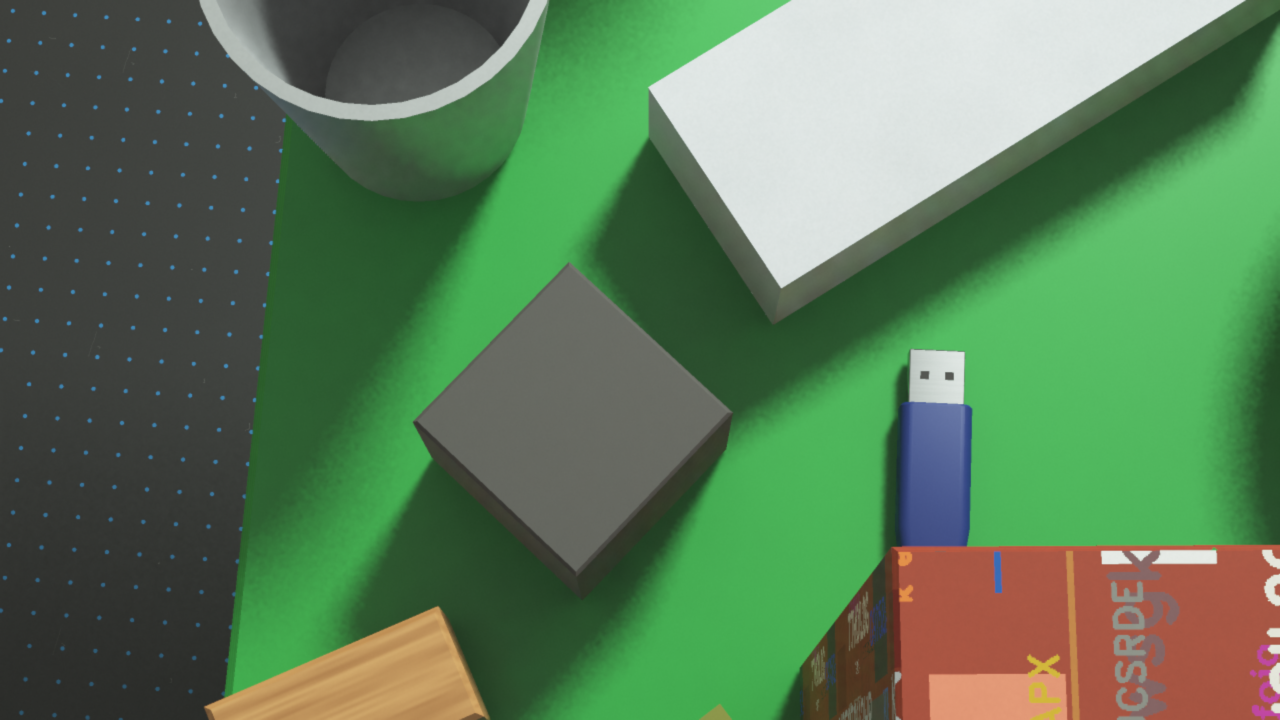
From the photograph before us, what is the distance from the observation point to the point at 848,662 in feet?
1.279

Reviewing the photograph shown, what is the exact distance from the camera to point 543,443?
1.583 feet

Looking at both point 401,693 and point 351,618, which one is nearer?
point 401,693

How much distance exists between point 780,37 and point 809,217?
0.129ft

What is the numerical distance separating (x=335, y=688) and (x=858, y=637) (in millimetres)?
153

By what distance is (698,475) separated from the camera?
52.1cm

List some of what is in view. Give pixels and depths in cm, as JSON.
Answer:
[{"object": "cube", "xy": [575, 430], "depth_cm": 48.3}]

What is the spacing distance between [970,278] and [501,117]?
11.4cm

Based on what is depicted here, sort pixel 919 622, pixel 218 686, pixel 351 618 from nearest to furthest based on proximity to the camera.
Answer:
1. pixel 919 622
2. pixel 351 618
3. pixel 218 686

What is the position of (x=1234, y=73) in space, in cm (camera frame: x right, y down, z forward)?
(13.3, -6.4, 54.4)

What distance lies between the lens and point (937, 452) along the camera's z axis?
20.39 inches

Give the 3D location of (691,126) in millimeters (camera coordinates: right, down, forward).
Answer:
(11, -48, 506)

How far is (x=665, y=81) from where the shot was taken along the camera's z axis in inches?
20.00

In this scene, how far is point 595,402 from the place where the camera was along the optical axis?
19.05 inches

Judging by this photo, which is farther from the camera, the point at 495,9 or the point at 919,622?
the point at 495,9

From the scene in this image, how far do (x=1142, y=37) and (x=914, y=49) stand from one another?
1.88 inches

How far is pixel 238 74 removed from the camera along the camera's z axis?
1.355 metres

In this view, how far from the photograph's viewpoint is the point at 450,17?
1.783 ft
